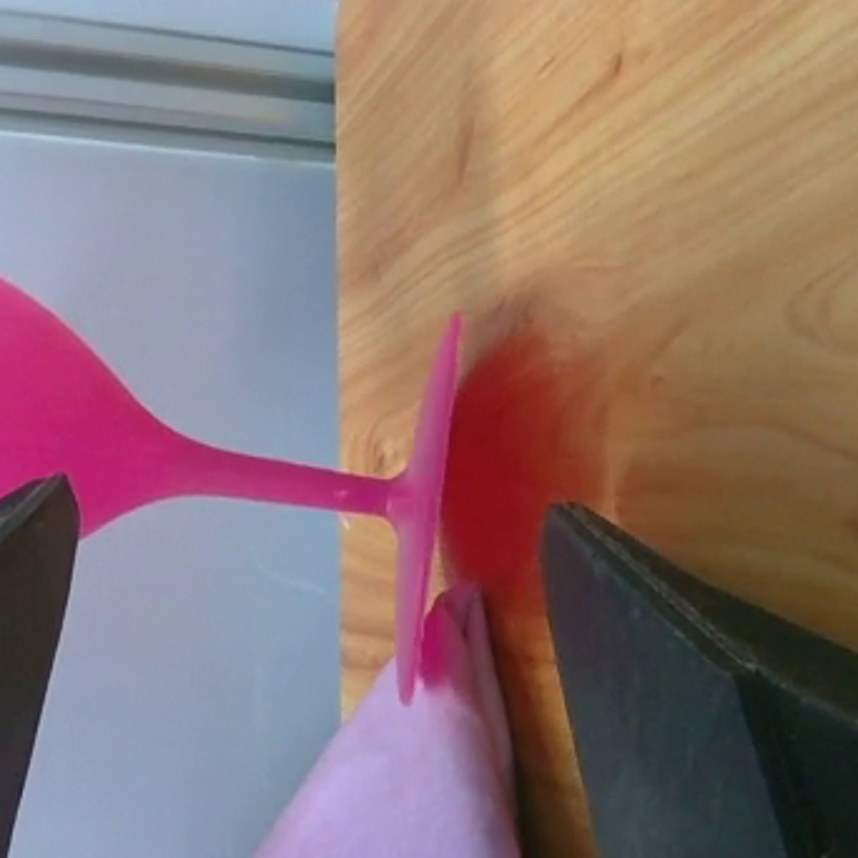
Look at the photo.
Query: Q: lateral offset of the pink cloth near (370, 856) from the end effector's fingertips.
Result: right: 1.3 cm
